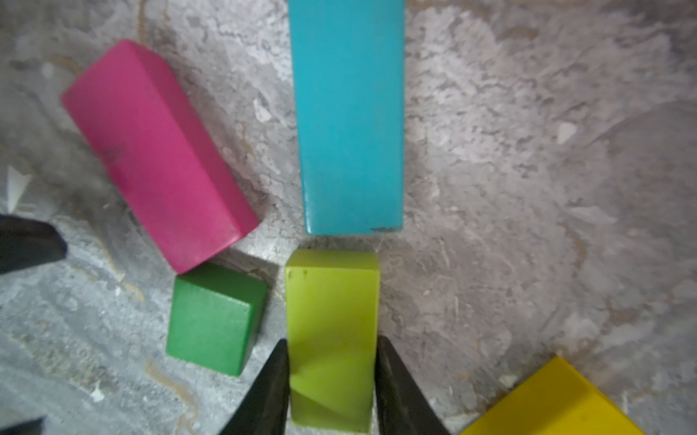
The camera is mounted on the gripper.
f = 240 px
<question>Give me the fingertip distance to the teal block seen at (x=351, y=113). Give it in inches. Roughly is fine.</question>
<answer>3</answer>
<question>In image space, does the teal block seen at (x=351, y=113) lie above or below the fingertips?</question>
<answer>above</answer>
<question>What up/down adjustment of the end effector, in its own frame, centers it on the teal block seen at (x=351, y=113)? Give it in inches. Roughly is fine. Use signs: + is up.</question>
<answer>3</answer>
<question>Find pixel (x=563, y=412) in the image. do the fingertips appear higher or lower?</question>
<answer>higher</answer>
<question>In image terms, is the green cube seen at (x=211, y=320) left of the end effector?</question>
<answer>yes</answer>
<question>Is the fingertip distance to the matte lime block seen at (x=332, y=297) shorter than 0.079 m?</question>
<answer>yes</answer>
